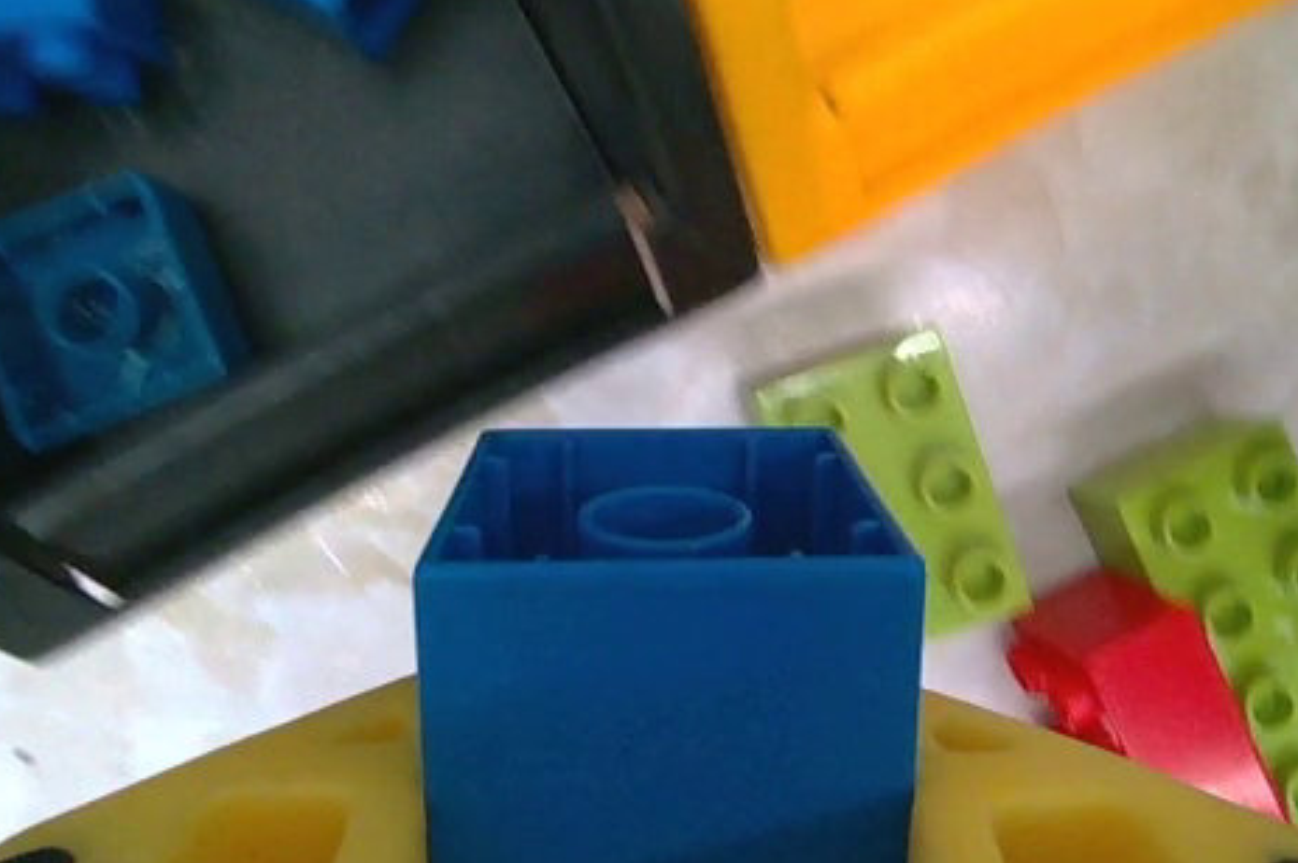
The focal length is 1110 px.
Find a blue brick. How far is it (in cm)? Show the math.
Location: (668, 617)
Opposite edges: (421, 715), (915, 715)
Span in pixels = 915 - 421 = 494 px
True span: about 3.4 cm
Distance = focal length * true span / span in pixels = 1110 * 3.4 / 494 = 7.6 cm
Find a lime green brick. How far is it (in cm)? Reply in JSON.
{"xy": [1212, 514], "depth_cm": 17.6}
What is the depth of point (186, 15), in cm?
18.6
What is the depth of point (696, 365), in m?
0.194
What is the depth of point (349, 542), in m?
0.189
